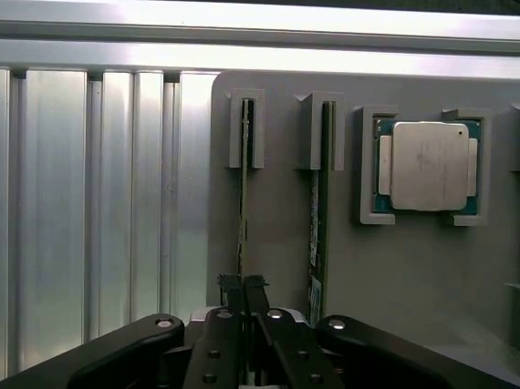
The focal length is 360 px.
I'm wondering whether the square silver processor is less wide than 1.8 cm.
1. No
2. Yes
1.
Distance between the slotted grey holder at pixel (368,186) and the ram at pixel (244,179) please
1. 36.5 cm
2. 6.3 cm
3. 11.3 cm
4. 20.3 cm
2.
